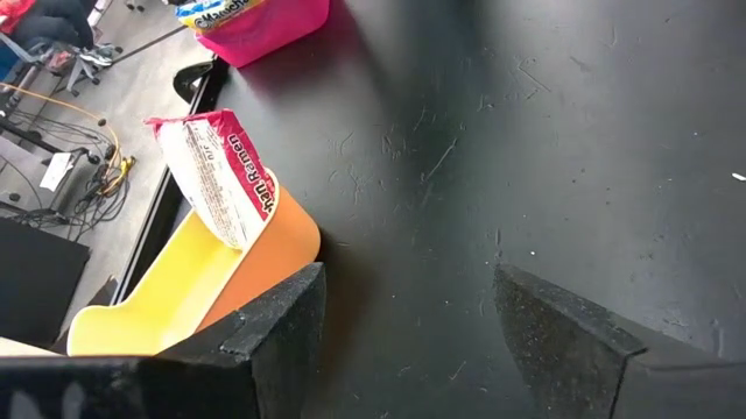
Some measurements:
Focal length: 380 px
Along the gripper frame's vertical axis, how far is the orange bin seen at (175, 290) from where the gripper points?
5.5 inches down
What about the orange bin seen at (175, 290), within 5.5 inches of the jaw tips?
no
